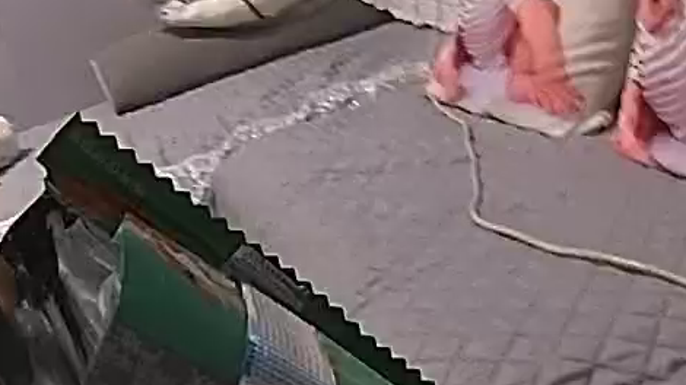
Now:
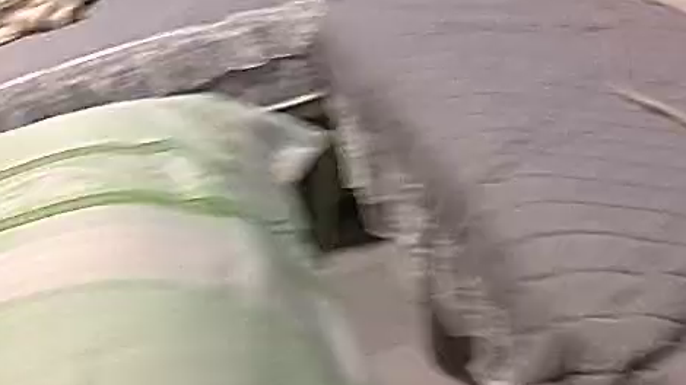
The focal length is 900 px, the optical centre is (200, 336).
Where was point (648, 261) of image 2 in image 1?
[482, 381]
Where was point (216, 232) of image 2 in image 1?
out of view
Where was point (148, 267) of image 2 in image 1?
out of view
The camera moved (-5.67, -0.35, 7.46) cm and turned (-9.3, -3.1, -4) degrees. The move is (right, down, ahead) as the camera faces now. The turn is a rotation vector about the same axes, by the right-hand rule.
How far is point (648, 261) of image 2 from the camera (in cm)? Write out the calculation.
Same point in image 1: (482, 381)
Lens distortion: too large to triangulate
Depth by eye ≈ 53.5 cm
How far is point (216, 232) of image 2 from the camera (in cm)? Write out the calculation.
Same point in image 1: out of view, so can't triangulate
Depth by eye ≈ 50.8 cm
